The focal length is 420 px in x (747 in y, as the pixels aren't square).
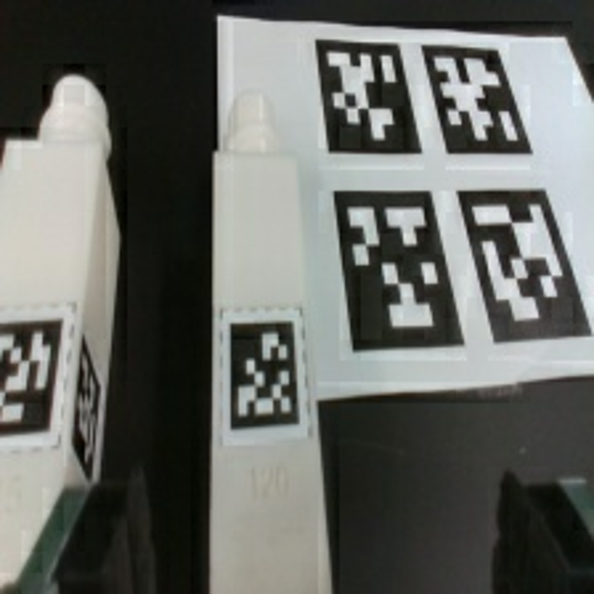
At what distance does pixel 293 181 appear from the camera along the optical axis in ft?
0.51

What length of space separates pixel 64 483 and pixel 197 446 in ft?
0.15

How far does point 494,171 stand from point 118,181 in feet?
0.59

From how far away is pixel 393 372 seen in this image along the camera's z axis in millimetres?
167

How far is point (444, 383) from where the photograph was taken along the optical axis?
16.8 cm

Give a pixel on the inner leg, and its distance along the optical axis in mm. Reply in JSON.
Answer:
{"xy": [261, 319], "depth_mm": 132}

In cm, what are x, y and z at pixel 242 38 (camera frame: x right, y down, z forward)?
(-3.2, -7.7, 22.7)

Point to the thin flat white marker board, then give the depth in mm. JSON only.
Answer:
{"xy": [438, 213], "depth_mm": 200}

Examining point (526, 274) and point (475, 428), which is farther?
point (526, 274)

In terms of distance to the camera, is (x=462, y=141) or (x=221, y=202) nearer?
(x=221, y=202)

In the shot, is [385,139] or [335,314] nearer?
[335,314]

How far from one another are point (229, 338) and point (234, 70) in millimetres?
116

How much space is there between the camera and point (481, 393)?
0.17 m

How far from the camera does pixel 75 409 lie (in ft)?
0.39

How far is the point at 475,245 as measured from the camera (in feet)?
0.64

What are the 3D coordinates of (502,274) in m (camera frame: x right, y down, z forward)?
(0.092, -0.005, 0.191)

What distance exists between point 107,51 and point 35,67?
0.107 feet

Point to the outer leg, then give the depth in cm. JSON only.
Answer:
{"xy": [54, 266], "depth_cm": 13.0}

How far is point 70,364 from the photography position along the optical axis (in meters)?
0.12

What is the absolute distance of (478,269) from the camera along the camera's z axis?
19.1 cm
